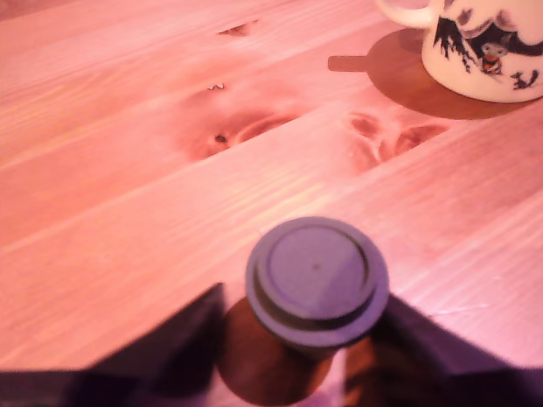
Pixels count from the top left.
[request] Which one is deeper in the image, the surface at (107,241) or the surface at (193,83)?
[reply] The surface at (193,83).
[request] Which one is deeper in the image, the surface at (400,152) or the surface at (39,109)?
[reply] The surface at (39,109).
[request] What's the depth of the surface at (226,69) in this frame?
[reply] 0.223 m.
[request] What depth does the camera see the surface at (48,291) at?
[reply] 0.143 m.
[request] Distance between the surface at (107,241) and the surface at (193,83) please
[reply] 0.103 m.
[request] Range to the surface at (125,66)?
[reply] 0.229 m.
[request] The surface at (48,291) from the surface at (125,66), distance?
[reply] 0.140 m.
